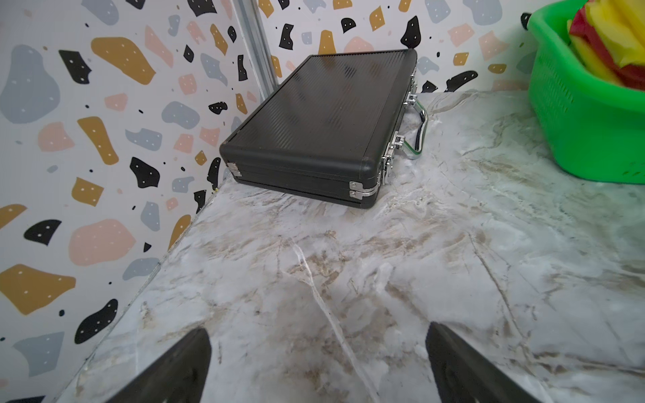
1. Is pixel (410, 78) farther from the camera than pixel (392, 47)? (yes/no)
no
2. How far does pixel (289, 259) lie from the point of view of this shot? Tell me briefly.
Its depth is about 24.0 centimetres.
3. Length of the straight line joining pixel (365, 25) and pixel (304, 41)? Tell me briefly.
Around 11.6 centimetres.
4. how about pixel (91, 234), is it farther than 20 centimetres from the camera
(yes/no)
yes
5. Distance between pixel (392, 47) and pixel (410, 78) please
Tell me briefly.
12.0 centimetres
6. distance camera pixel (304, 41)
Tell me briefly.
Around 43.3 centimetres.
7. Which is nearest the camera out of pixel (372, 244) and pixel (365, 25)? Tell me briefly.
Going with pixel (372, 244).
